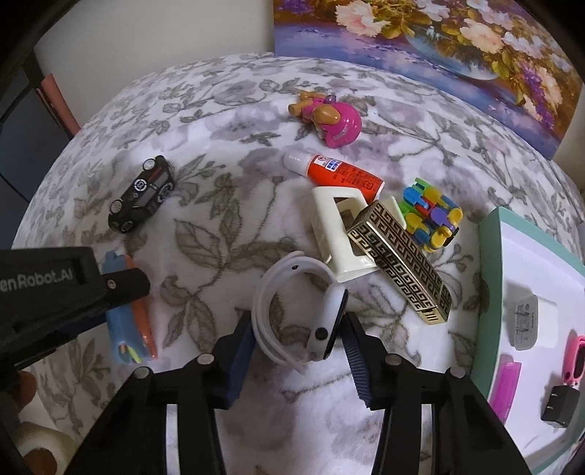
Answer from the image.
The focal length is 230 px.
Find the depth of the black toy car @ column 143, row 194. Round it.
Around 14 centimeters.
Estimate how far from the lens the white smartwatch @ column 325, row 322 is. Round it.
Around 11 centimeters.
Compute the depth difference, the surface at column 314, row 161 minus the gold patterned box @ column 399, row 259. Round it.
Around 5 centimeters.
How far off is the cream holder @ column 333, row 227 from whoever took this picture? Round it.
Around 11 centimeters.
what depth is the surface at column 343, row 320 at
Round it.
Around 11 centimeters.
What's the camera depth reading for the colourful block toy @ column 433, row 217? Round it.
Around 11 centimeters.
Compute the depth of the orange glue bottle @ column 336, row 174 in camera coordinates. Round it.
Around 14 centimeters.
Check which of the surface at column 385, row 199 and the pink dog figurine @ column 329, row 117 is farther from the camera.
The pink dog figurine @ column 329, row 117.
